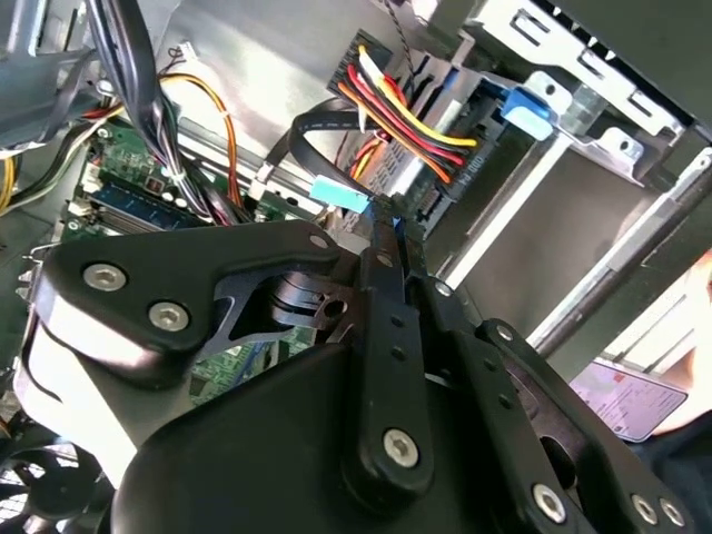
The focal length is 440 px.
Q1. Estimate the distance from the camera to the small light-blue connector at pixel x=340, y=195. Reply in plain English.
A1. I'd say 16.0 centimetres.

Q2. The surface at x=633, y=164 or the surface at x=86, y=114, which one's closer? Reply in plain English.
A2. Should be the surface at x=633, y=164.

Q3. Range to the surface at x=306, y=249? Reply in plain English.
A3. 10.7 centimetres from the camera.

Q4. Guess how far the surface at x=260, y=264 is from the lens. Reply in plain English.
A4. It's about 9.5 centimetres away.

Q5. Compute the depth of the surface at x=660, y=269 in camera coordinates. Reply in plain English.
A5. It's about 16.0 centimetres away.

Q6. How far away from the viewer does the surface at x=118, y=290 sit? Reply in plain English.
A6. About 7.0 centimetres.

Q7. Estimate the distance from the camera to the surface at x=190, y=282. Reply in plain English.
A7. Maybe 7.9 centimetres.

